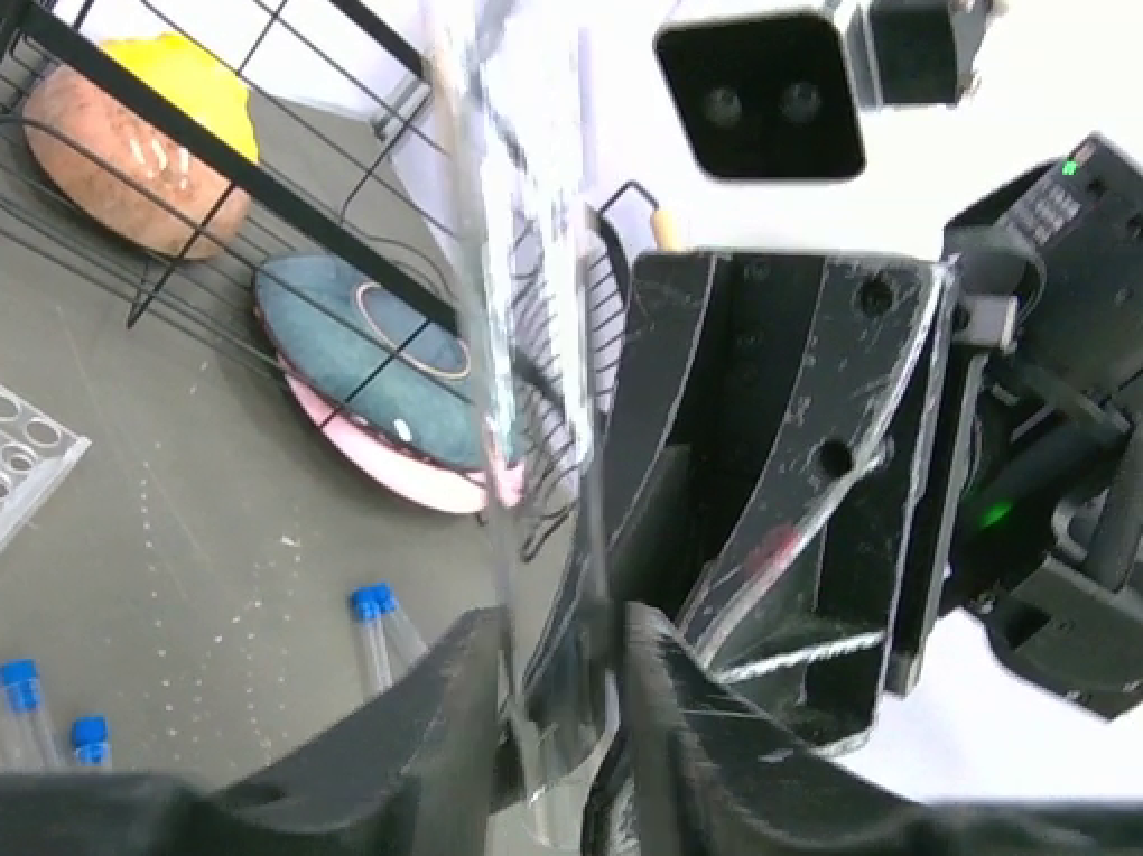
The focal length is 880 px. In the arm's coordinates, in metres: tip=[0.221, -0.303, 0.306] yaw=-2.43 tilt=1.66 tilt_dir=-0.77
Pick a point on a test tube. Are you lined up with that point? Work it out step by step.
Test tube: pixel (359, 603)
Where the gripper would land if lowered straight down: (559, 629)
Offset right in the image: about 0.101 m (measured parallel to the ground, though from here the point appears left of the landing spot)
Offset up in the image: about 0.242 m
Image right, in the arm's axes = (cos(yaw), sin(yaw)) = (cos(-2.43), sin(-2.43)) = (-0.757, -0.653)
Image up, in the arm's axes = (-sin(yaw), cos(yaw)) = (0.653, -0.757)
Move = offset right * image right + offset up * image up = 0.101 * (-0.757, -0.653) + 0.242 * (0.653, -0.757) = (0.082, -0.249) m
Goal = tip + move = (0.221, -0.303) + (0.082, -0.249) = (0.303, -0.552) m
Length of the move = sqrt(0.082^2 + (-0.249)^2) = 0.262 m
Lined up (within 0.02 m)? 0.262 >= 0.02, so no
